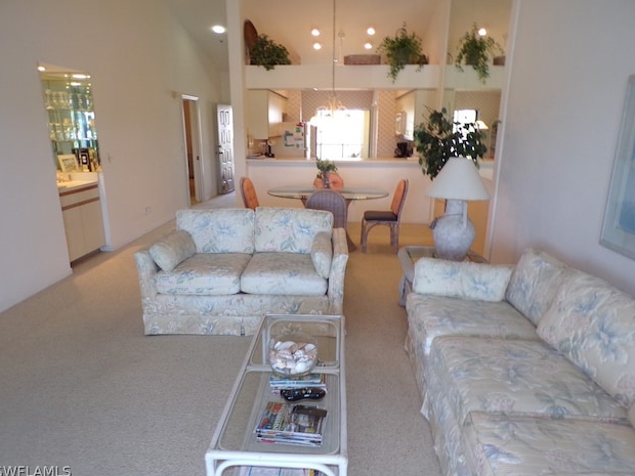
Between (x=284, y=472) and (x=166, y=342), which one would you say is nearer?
(x=284, y=472)

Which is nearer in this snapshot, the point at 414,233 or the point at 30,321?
the point at 30,321

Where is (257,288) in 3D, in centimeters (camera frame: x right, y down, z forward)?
(-41, 34, 277)

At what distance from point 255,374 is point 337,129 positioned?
8201mm

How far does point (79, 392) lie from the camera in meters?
2.26

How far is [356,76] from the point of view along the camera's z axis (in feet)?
19.1

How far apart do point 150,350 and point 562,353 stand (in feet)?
7.87

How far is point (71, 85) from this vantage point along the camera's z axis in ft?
13.9

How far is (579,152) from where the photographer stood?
7.91 feet

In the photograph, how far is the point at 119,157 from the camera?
4979mm

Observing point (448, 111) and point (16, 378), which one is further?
point (448, 111)

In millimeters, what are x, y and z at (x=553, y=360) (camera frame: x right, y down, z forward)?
(1030, 536, 1758)

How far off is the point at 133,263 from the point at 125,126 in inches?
72.8

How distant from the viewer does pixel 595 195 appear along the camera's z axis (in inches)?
88.6

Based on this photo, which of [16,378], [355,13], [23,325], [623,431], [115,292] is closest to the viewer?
[623,431]

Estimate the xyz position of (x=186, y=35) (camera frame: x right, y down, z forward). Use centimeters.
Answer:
(-222, -346, 686)

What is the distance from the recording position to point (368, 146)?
369 inches

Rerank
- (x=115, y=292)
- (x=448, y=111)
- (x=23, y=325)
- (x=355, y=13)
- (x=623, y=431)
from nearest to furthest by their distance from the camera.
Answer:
(x=623, y=431) < (x=23, y=325) < (x=115, y=292) < (x=448, y=111) < (x=355, y=13)

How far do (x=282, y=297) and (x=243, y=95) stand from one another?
3.85 m

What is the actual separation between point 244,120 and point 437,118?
304 cm

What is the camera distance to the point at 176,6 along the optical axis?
6.13 metres

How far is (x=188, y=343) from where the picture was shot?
2773 millimetres

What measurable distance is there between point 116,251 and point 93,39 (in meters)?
2.38
